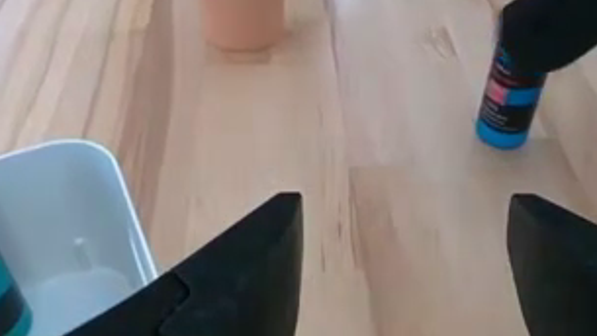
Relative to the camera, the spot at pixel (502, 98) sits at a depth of 366 millimetres.
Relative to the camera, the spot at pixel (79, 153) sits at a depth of 257 millimetres.
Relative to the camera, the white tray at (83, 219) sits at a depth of 284 millimetres.
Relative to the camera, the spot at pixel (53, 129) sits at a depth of 405 millimetres.
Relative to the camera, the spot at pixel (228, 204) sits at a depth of 361 millimetres.
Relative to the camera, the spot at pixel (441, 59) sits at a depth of 456 millimetres.
